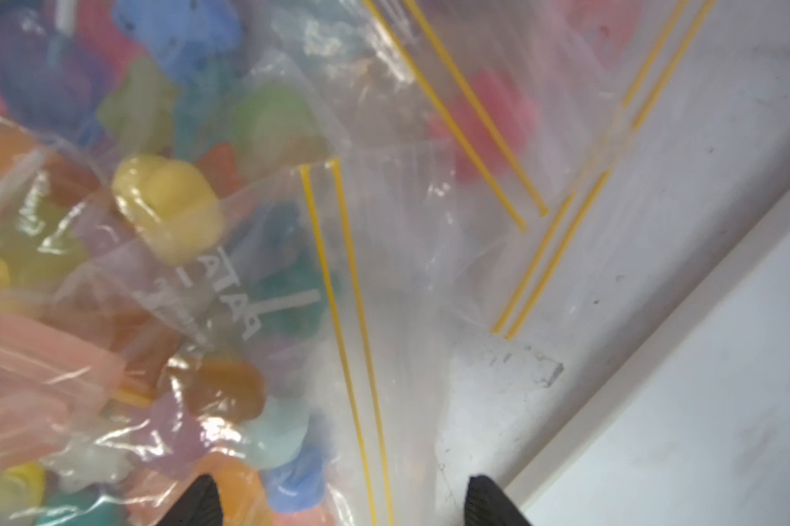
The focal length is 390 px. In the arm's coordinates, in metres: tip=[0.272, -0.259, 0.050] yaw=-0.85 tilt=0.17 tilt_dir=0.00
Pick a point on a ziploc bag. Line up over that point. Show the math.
Ziploc bag: pixel (13, 425)
Where the gripper would land: (342, 431)
Offset right in the picture ≈ -0.071 m
Offset up in the picture ≈ 0.024 m
Picture right, in the arm's axes = (cos(yaw), sin(yaw)) = (cos(-0.85), sin(-0.85)) = (0.660, -0.751)
Picture up, in the arm's axes = (-sin(yaw), cos(yaw)) = (0.751, 0.660)
Move = offset right × picture right + offset up × picture up = -0.071 × (0.660, -0.751) + 0.024 × (0.751, 0.660) = (-0.029, 0.069) m
Target = tip + move = (0.272, -0.259) + (-0.029, 0.069) = (0.243, -0.190) m
Distance to move = √((-0.029)² + 0.069²) = 0.075 m
Lined up before the move (within 0.02 m)? 0.075 ≥ 0.02, so no
